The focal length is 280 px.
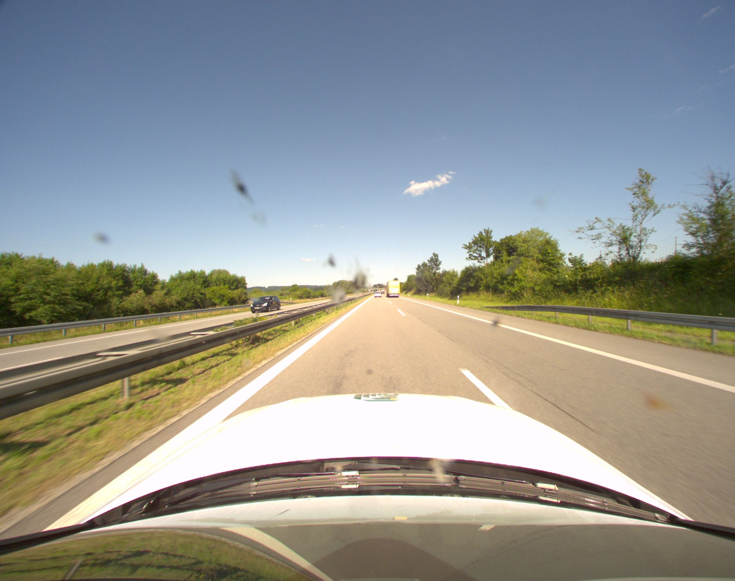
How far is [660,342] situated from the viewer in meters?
7.68

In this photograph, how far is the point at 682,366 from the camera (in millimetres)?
5271

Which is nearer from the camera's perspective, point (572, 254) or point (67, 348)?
point (67, 348)

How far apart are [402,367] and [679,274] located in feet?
49.7

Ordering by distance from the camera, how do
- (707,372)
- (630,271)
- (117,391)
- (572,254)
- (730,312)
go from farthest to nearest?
(572,254) > (630,271) > (730,312) > (707,372) > (117,391)

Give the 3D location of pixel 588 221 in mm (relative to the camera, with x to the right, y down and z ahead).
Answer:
(12517, -3820, 15918)

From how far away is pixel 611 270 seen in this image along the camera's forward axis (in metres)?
16.5

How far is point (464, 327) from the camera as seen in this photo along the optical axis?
1126 cm

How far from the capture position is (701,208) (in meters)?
11.4

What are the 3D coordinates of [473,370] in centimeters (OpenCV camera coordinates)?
(191, 153, 521)

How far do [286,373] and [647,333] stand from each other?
1054 cm

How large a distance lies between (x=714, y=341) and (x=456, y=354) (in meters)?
6.54

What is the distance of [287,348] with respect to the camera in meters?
7.64

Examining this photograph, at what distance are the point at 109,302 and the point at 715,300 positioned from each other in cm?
4143

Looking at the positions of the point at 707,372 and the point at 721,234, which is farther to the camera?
the point at 721,234

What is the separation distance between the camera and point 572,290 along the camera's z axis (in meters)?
18.0

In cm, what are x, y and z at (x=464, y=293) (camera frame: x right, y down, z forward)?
(1280, 61, 3844)

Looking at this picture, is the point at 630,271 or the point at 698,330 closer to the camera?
the point at 698,330

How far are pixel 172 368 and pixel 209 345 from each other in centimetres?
100

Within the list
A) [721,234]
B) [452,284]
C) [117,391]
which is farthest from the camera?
[452,284]

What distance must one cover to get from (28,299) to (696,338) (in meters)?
37.1

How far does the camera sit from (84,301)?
82.0ft

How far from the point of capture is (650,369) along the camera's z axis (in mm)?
5131
